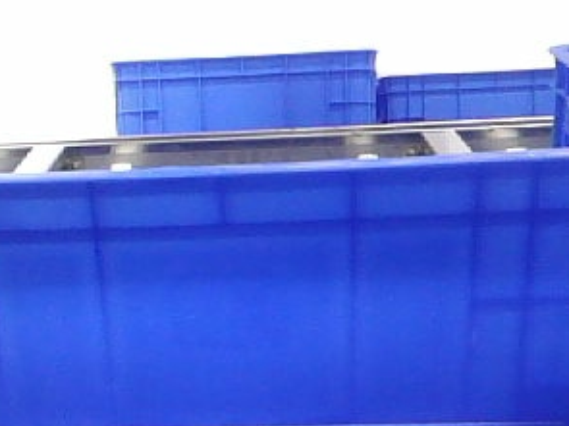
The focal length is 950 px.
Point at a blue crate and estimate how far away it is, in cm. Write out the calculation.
Location: (274, 91)
Edges: (116, 99), (374, 86)
Apparent size = √((374 - 116)² + (99 - 86)²) = 258 px
Actual size ≈ 41.9 cm
Distance = focal length · actual size / apparent size = 950 · 41.9 / 258 = 154.3 cm
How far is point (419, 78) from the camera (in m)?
1.842
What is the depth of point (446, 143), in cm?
111.7
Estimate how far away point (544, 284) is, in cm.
51.4
